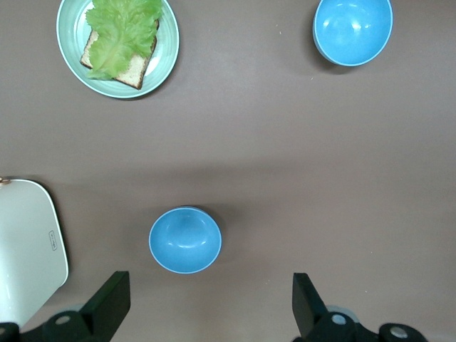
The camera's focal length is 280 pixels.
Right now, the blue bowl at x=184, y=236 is 41 cm from the gripper tips.
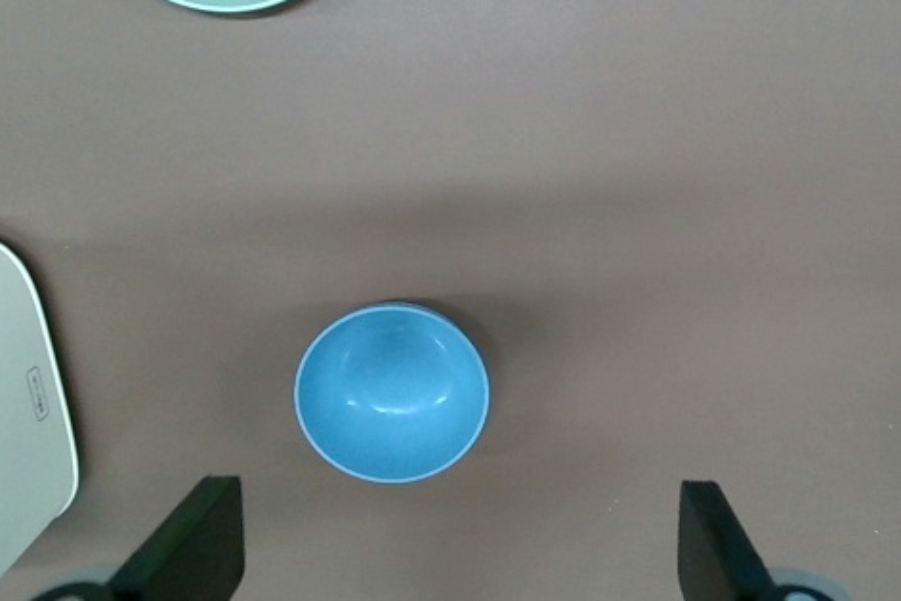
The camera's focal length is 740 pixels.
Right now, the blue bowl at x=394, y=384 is 41 cm from the gripper tips.
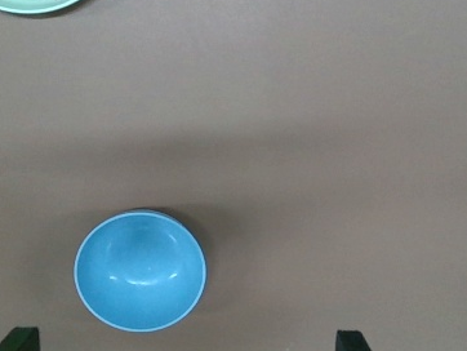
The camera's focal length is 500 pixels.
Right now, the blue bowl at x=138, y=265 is 41 cm from the gripper tips.
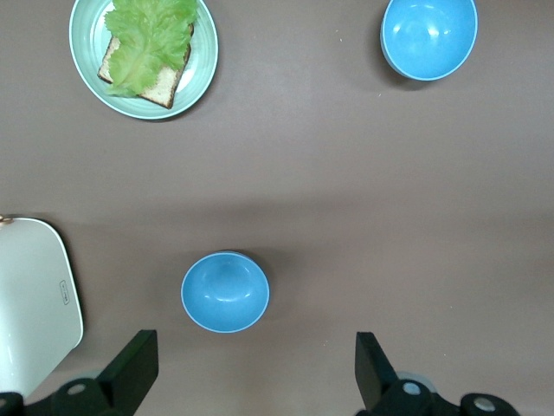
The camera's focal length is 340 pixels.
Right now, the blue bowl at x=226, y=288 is 41 cm from the gripper tips.
